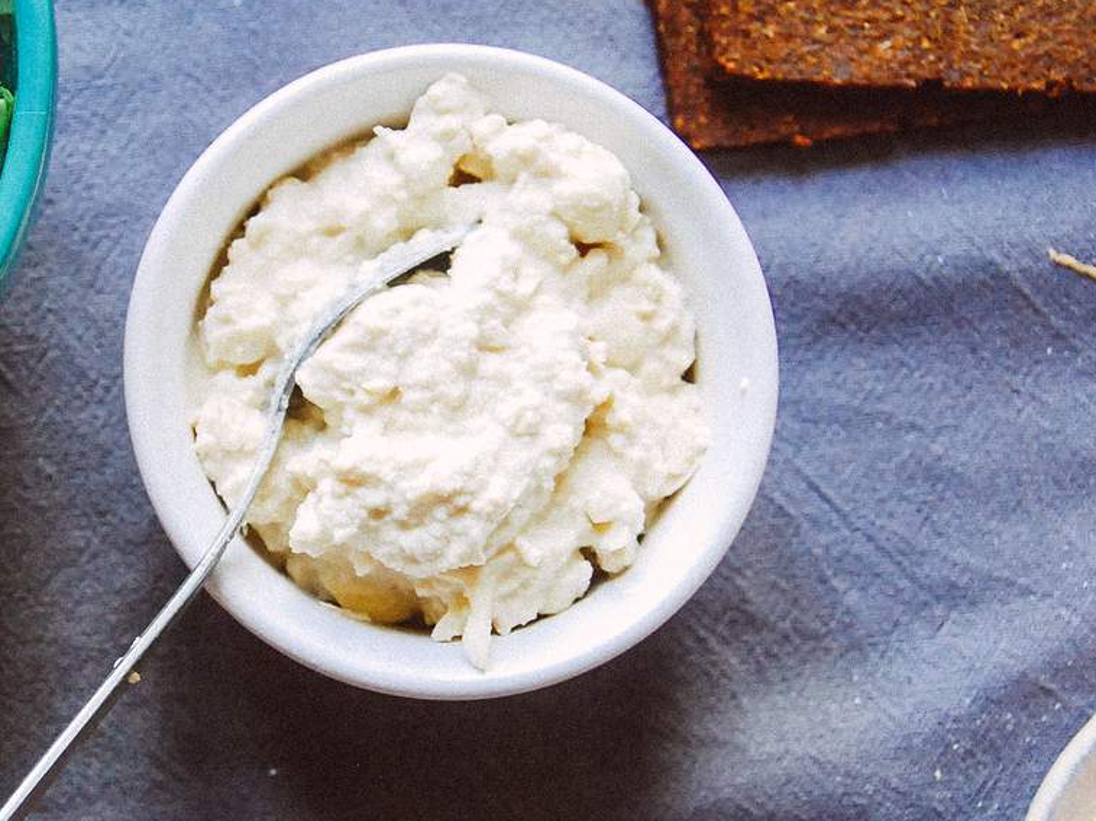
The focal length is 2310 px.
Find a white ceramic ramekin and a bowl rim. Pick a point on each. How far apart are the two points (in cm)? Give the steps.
White ceramic ramekin: at (688, 252), depth: about 34.0 cm
Bowl rim: at (157, 356), depth: about 33.5 cm
Offset across the image: about 8.0 cm
Depth offset = 34.0 - 33.5 = 0.5 cm
Distance = sqrt(offset across the image^2 + depth offset^2) = sqrt(8.0^2 + 0.5^2) = 8.0 cm
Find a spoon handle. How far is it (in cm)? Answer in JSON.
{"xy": [73, 733], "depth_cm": 32.7}
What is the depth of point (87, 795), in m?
0.370
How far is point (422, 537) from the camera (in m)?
0.320
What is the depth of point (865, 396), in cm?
37.9
